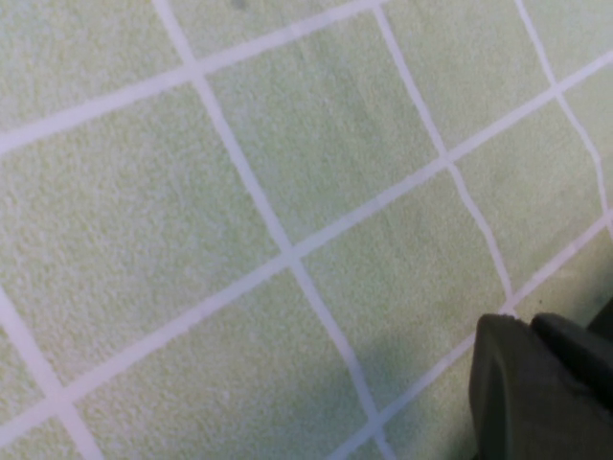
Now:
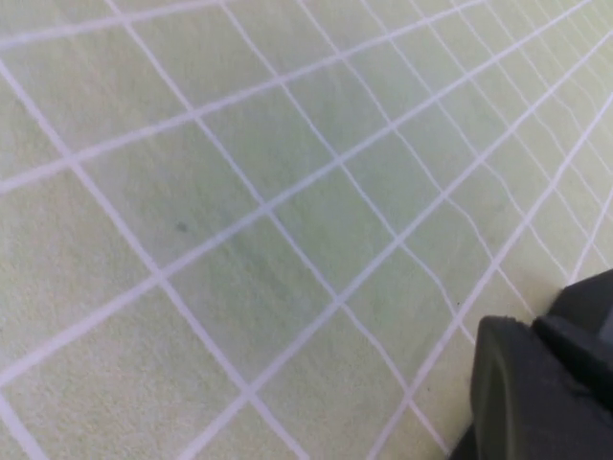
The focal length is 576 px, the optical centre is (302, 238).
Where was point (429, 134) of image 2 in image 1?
out of view
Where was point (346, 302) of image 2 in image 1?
[456, 162]
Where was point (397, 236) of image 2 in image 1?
[555, 84]
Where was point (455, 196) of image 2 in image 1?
out of view
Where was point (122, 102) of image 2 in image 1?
out of view
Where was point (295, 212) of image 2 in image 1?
[416, 18]
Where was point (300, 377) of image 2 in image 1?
[365, 250]
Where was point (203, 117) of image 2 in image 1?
out of view
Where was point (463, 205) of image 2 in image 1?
out of view
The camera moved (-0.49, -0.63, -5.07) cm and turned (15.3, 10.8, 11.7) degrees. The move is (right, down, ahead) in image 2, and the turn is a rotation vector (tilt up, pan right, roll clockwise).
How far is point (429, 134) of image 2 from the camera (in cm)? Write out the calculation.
In image 1: out of view, so can't triangulate
Depth by eye: about 27.5 cm
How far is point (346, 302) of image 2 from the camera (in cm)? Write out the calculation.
In image 1: (456, 162)
Lens distortion: small
Corrected for the turn = (456, 162) rotated by (-15.3, -10.8, -11.7) degrees = (341, 298)
Parallax in x = 341 - 346 = -5 px, too small to triangulate
Depth by eye: about 19.1 cm
